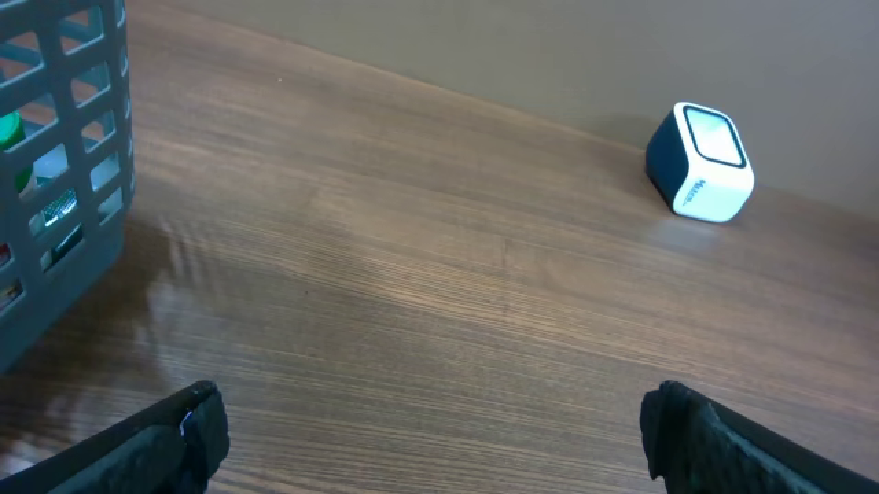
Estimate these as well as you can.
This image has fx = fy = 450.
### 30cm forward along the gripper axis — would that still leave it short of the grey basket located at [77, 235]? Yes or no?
No

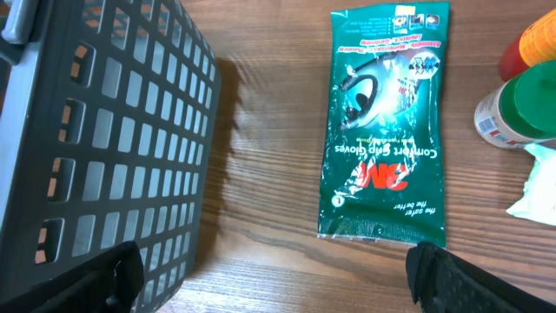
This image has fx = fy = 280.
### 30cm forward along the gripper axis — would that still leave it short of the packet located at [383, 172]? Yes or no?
No

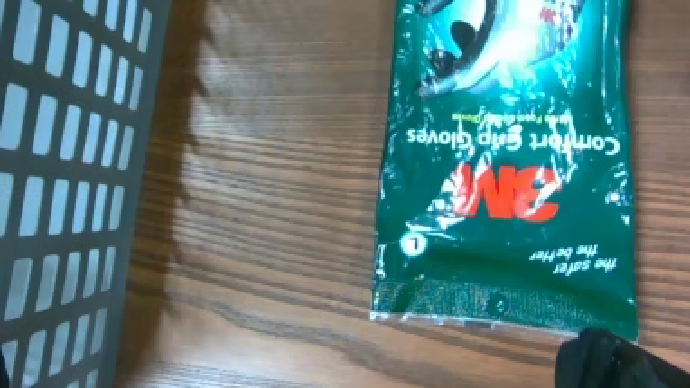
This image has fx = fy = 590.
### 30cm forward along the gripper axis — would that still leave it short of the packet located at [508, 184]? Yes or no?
No

